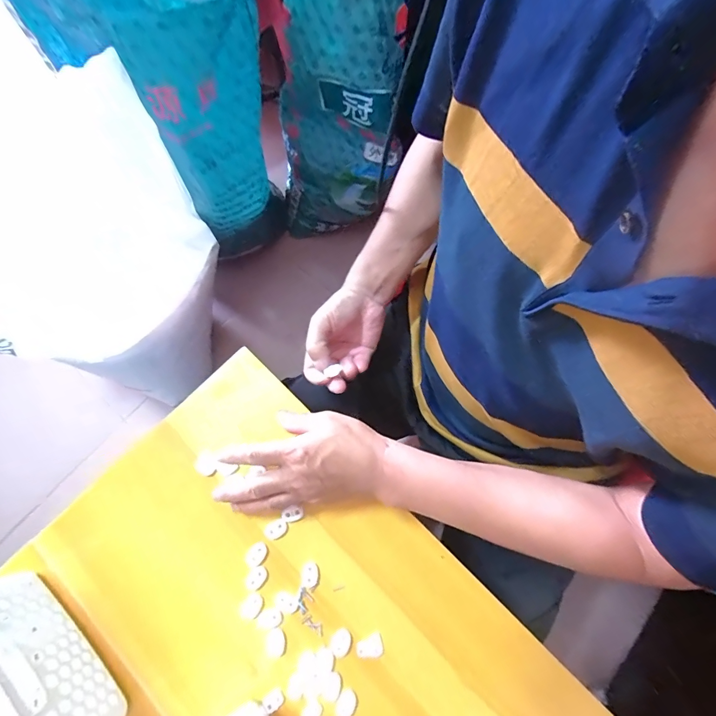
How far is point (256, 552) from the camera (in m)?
0.381
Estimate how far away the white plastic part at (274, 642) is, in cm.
36.6
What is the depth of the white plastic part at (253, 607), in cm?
37.2
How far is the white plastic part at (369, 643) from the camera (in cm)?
36.6
